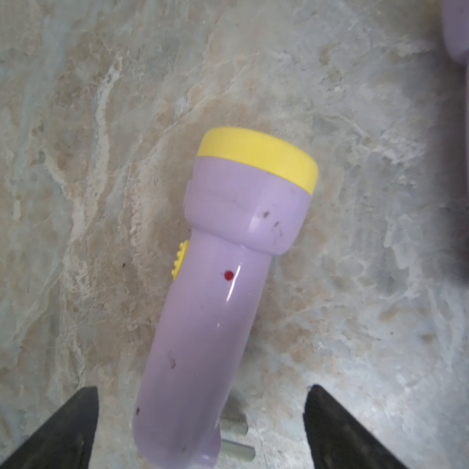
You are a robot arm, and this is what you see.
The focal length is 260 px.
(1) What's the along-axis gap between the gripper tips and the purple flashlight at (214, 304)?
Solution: 0.4 inches.
